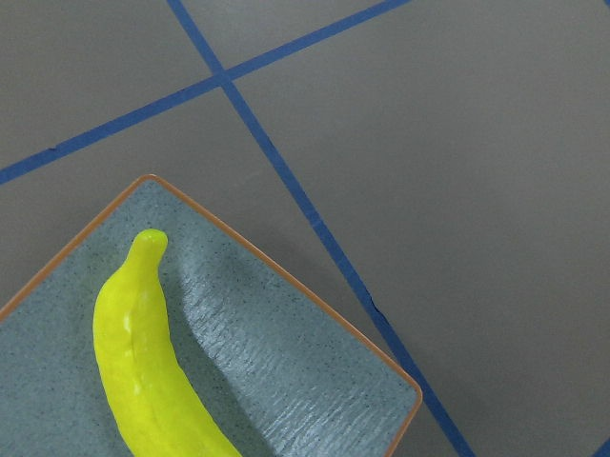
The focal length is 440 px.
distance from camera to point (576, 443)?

Point (576, 443) sits about 33.5 centimetres away.

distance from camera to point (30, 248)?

Point (30, 248) sits about 29.5 centimetres away.

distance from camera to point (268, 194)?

Point (268, 194) sits about 33.5 centimetres away.

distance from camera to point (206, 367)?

Point (206, 367) sits about 26.6 centimetres away.

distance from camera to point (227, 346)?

Point (227, 346) sits about 26.9 centimetres away.

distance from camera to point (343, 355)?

Point (343, 355) sits about 26.4 centimetres away.

